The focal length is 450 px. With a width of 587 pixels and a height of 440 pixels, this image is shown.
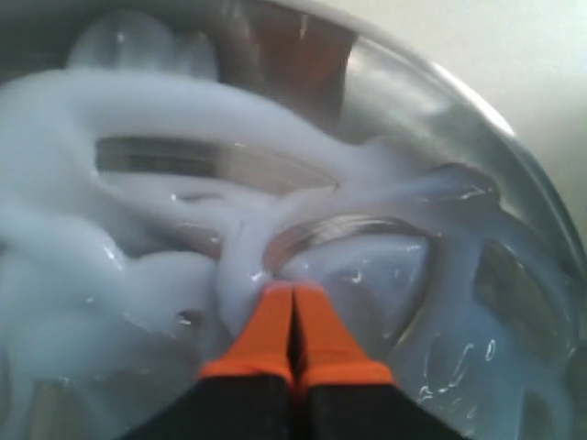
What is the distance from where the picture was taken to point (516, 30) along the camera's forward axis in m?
0.12

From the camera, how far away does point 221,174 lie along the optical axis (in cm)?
11.1

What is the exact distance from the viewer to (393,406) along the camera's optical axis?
2.71 inches

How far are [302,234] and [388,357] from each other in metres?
0.05

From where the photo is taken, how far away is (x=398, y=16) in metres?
0.11

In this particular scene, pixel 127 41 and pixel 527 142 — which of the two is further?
pixel 527 142

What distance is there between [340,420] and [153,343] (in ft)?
0.22

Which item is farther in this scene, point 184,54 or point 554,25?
point 554,25

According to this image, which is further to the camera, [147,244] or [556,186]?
[556,186]

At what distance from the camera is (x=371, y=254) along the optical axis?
12.3cm

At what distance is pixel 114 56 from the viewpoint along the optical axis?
9.9 centimetres

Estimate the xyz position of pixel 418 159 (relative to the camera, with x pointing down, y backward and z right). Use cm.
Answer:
(-1.1, -12.1, 3.4)

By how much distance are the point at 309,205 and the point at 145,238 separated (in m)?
0.04

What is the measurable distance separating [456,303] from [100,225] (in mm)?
99

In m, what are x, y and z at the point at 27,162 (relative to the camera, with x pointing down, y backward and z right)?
(-0.008, -0.100, -0.058)

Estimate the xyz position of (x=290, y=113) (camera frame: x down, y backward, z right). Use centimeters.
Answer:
(-2.1, -11.1, 0.0)

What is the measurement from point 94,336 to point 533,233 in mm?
123

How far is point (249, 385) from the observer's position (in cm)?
7.2

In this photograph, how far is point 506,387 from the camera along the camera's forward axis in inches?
5.52

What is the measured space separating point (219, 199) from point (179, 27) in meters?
0.04

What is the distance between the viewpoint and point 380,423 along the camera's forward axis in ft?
0.21
